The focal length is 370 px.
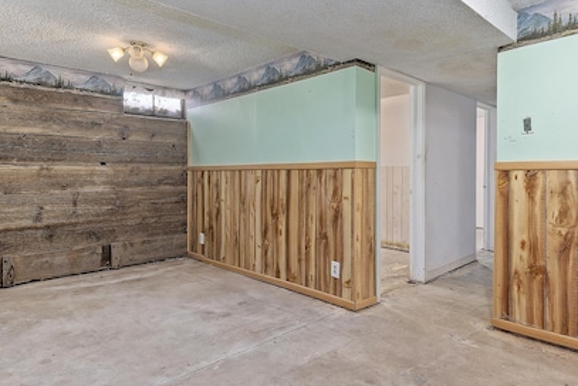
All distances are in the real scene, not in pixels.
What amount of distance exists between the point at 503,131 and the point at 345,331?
1.80 m

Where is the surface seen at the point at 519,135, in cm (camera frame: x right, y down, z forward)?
(159, -40, 241)

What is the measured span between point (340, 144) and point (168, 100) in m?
2.87

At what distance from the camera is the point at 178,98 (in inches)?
200

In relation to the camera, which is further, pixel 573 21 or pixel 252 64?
pixel 252 64

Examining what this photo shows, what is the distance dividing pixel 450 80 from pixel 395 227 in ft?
8.51

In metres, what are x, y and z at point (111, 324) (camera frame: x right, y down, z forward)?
(-1.28, 0.96, 2.84)

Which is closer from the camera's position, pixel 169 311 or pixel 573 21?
pixel 573 21

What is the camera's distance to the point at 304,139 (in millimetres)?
3469

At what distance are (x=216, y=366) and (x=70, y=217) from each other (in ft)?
9.65

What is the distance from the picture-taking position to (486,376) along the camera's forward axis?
1961 mm

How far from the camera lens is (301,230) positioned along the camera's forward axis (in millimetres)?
3462

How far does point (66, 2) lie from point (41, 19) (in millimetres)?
468

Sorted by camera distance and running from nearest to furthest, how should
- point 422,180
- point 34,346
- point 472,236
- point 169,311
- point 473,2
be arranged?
point 473,2 < point 34,346 < point 169,311 < point 422,180 < point 472,236

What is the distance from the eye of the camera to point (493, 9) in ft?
7.03

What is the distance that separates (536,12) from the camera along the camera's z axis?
7.57 ft

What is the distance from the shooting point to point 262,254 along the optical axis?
3.90 m

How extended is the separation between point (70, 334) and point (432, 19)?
10.5 ft

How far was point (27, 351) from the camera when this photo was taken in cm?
244

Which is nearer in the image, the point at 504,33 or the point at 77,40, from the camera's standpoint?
the point at 504,33

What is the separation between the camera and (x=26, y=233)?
3977mm

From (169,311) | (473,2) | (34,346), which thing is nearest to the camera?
(473,2)

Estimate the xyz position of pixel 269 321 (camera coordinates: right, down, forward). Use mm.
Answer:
(-133, 952, 2796)
